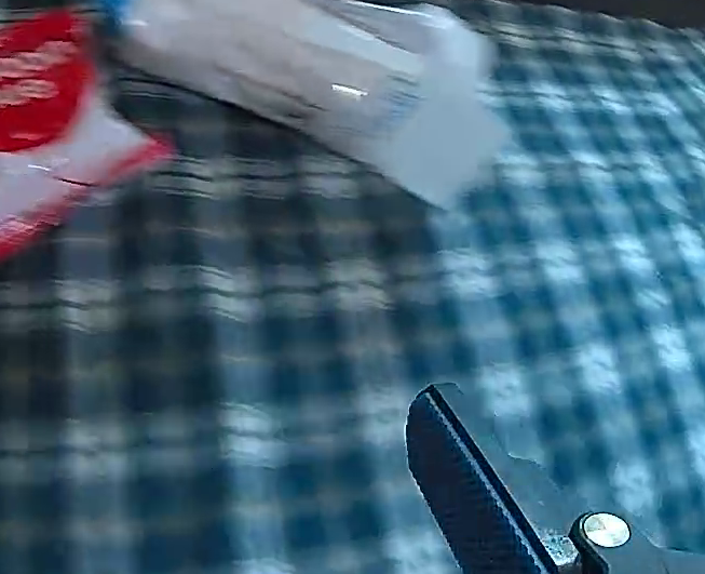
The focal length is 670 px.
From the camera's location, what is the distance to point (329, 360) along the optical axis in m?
0.177

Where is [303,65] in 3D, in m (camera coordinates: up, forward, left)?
(0.064, 0.188, 0.013)

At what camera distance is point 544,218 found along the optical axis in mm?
232

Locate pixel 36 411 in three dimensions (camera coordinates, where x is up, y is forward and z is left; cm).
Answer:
(-3.1, 14.4, 7.3)

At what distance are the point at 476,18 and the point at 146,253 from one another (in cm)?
19.7

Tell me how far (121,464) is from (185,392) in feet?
0.079

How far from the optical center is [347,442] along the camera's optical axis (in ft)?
0.549

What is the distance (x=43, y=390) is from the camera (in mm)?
147

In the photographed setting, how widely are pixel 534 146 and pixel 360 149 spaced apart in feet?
0.273

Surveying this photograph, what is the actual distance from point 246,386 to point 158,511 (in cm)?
3.9

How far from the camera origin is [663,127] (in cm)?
29.0

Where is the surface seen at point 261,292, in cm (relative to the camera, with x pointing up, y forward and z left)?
(-0.2, 18.1, 2.5)

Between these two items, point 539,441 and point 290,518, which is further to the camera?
point 539,441

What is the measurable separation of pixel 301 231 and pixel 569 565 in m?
0.138

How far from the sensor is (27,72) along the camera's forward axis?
165 millimetres

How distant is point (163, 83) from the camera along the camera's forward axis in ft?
0.677

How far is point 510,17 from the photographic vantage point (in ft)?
0.972

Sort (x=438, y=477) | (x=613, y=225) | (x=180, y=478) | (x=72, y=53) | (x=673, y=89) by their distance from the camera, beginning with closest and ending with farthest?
(x=438, y=477) < (x=180, y=478) < (x=72, y=53) < (x=613, y=225) < (x=673, y=89)

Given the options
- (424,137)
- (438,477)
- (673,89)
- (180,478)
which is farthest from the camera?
(673,89)

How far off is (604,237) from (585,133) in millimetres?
54

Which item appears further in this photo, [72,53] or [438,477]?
[72,53]

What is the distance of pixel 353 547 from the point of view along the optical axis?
154 mm

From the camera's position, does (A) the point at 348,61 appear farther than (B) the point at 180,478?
Yes
